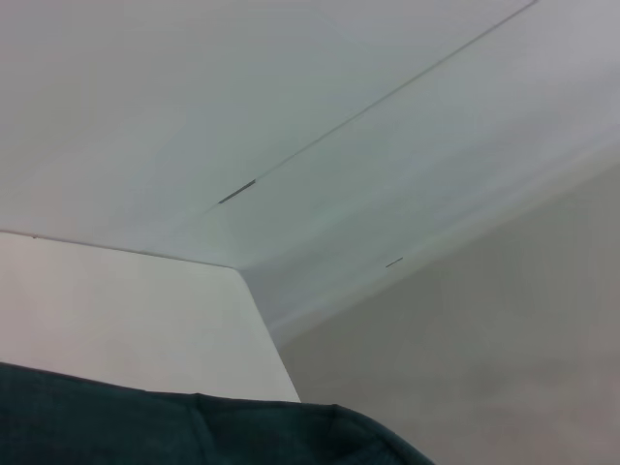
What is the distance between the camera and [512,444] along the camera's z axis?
59.16 inches

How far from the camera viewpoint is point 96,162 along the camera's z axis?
42.6cm

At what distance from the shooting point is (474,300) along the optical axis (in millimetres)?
1555

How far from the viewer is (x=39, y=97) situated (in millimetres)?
340

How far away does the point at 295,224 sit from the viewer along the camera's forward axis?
748 mm

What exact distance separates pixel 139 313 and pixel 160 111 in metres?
0.234

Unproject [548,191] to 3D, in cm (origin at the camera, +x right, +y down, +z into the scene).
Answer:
(56.3, -10.3, 136.9)

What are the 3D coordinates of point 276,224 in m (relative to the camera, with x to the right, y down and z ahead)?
(-0.034, -0.014, 0.716)

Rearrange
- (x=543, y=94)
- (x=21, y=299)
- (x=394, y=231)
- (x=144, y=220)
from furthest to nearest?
(x=394, y=231) > (x=543, y=94) > (x=144, y=220) > (x=21, y=299)

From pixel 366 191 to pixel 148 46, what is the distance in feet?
1.467

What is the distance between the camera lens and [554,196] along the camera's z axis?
1.483 m

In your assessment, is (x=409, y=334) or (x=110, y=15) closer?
(x=110, y=15)

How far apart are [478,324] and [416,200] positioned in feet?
2.528

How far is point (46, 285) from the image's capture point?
47.1 cm

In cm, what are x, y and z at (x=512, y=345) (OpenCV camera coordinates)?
(53.3, 28.1, 152.0)

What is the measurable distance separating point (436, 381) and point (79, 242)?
48.45 inches

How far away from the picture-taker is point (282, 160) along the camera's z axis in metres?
0.558

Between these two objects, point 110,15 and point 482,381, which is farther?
point 482,381

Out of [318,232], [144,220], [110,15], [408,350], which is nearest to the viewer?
[110,15]

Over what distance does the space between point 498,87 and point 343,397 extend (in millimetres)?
1175

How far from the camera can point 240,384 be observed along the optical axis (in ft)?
2.197

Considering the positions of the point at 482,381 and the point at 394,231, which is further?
the point at 482,381

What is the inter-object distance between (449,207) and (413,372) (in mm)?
689
